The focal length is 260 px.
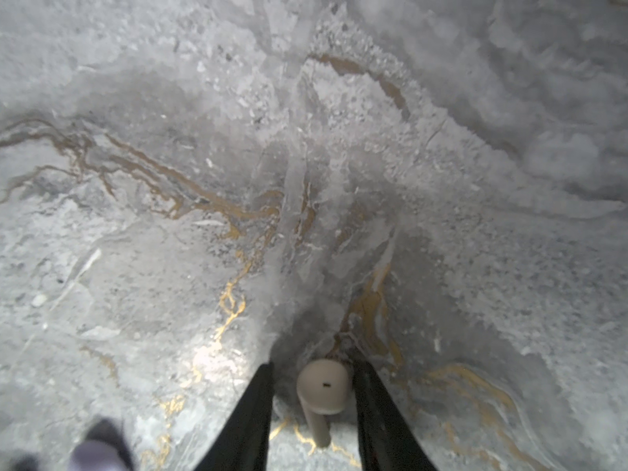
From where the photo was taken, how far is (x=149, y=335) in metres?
0.10

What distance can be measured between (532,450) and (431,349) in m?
0.05

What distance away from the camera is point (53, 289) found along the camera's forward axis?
0.10 meters

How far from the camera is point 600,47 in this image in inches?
3.34

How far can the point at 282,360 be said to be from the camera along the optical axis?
0.325 feet

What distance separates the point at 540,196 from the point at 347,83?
0.249 feet

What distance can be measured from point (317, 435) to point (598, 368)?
0.338 ft

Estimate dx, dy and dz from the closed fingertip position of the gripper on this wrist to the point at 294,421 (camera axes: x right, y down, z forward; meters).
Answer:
(-0.006, 0.018, 0.005)

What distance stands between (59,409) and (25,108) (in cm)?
10.7

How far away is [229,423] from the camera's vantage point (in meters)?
0.07

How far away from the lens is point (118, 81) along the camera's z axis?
9.2 cm

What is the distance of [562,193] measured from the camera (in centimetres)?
9.0

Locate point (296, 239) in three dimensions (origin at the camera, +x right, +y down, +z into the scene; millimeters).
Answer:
(-6, 1, 95)

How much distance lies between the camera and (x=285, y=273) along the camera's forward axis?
9.6 centimetres

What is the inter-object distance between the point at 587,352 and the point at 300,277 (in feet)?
0.35

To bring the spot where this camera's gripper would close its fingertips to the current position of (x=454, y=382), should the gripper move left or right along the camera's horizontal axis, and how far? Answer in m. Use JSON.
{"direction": "right", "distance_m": 0.052}

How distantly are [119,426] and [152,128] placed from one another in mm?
107

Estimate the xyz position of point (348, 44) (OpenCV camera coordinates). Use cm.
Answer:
(1.2, -6.1, 8.8)

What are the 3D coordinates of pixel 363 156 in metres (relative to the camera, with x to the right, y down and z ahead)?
(0.017, -0.026, 0.091)

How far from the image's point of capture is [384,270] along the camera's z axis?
9.4 cm

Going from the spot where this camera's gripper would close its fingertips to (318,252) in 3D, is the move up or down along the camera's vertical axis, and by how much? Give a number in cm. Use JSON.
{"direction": "up", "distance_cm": 4.2}

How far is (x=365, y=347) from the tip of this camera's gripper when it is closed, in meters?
0.02
